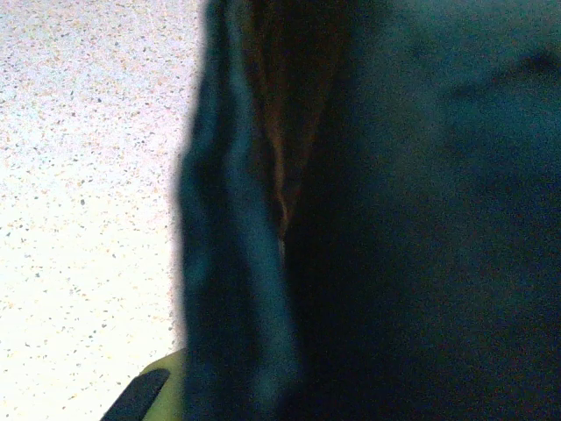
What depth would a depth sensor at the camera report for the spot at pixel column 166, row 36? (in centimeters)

around 36.9 cm

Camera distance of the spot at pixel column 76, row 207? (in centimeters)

around 30.2 cm

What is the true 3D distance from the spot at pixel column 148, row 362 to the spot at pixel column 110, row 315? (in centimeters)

around 5.1 cm

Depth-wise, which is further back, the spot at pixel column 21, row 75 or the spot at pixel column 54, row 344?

the spot at pixel column 21, row 75

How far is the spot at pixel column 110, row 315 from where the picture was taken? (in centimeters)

around 28.3 cm

